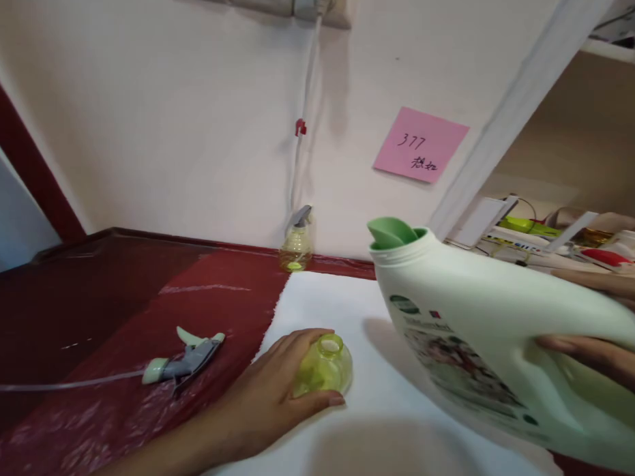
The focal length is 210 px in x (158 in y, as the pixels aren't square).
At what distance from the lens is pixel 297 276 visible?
485 millimetres

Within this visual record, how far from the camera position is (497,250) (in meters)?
0.581

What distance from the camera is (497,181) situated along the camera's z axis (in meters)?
0.816

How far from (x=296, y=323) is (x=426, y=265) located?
291 mm

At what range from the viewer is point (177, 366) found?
289 millimetres

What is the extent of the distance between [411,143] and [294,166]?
23.3 cm

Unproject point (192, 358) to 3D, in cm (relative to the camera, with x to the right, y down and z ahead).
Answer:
(-16.1, 20.8, 29.8)

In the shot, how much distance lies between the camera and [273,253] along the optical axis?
1.891 ft

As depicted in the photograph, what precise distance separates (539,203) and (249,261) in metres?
1.158

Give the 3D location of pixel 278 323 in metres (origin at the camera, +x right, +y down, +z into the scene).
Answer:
(-0.062, 0.187, 0.364)

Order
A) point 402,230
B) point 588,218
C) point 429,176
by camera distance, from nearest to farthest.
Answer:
point 402,230
point 429,176
point 588,218

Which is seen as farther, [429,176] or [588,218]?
[588,218]

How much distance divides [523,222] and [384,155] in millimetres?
875

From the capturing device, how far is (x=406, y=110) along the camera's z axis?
365 mm

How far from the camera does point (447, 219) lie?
1.555ft

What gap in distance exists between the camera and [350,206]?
48.3 cm

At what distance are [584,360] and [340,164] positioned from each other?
1.463 feet

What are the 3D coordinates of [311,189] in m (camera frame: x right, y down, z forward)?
(-0.011, -0.141, 0.473)

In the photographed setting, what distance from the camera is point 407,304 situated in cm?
17.6

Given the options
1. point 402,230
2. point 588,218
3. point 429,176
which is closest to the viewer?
point 402,230

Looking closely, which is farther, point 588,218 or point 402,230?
point 588,218

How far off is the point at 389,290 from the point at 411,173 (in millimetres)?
361
